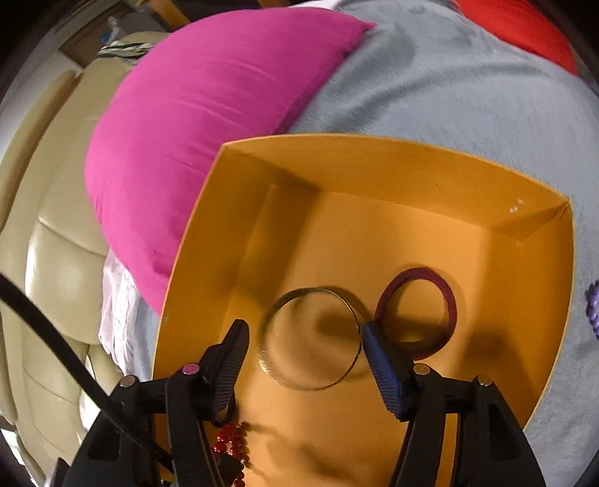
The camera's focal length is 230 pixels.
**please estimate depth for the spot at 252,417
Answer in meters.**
0.146 meters

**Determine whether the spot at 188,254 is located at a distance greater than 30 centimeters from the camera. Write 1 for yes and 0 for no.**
0

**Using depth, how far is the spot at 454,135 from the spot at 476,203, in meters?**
0.097 meters

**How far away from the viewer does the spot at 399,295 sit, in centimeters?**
12.4 centimeters

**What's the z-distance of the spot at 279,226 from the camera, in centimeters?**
17.0 centimeters

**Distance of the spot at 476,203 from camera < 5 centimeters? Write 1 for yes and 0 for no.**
0

